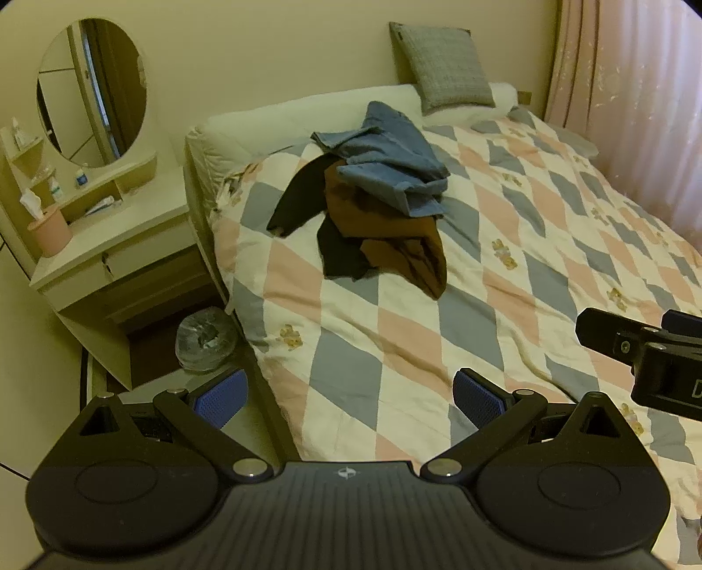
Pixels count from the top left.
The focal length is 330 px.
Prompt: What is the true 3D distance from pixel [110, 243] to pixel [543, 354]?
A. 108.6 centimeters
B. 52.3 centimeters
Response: A

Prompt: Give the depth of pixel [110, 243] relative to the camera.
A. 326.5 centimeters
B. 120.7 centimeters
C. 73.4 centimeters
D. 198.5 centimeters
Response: C

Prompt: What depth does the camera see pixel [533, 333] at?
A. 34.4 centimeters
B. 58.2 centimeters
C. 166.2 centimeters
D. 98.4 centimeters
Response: B

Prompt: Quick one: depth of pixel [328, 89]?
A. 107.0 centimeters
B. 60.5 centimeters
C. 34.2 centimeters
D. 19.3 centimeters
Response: A

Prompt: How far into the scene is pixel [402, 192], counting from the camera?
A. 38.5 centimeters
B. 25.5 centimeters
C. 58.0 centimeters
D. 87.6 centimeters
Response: C

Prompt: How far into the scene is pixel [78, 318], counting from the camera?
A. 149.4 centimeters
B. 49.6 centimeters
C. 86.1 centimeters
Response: C

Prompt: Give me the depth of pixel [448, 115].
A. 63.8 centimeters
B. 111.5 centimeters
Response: B

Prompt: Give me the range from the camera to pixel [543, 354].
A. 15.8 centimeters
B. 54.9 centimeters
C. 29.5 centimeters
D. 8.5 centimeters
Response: B

